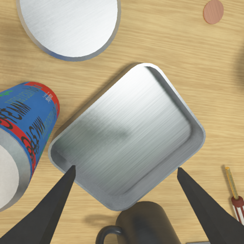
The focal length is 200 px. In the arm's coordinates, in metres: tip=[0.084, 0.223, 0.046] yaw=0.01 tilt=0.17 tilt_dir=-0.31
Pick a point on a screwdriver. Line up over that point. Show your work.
Screwdriver: pixel (236, 198)
Going straight down, the gripper lands at: (112, 130)
Gap right in the image: about 0.189 m
Gap up in the image: about -0.113 m
Image right, in the arm's axes = (cos(yaw), sin(yaw)) = (cos(0.01), sin(0.01)) = (1.000, 0.010)
Image up, in the arm's axes = (-sin(yaw), cos(yaw)) = (-0.010, 1.000)
Move = gap right * image right + gap up * image up = 0.189 * (1.000, 0.010) + (-0.113) * (-0.010, 1.000) = (0.190, -0.111) m
Goal = tip + move = (0.084, 0.223) + (0.190, -0.111) = (0.274, 0.112) m
Length of the move = sqrt(0.190^2 + (-0.111)^2) = 0.220 m
Already lined up (within 0.02 m)? 0.220 >= 0.02, so no
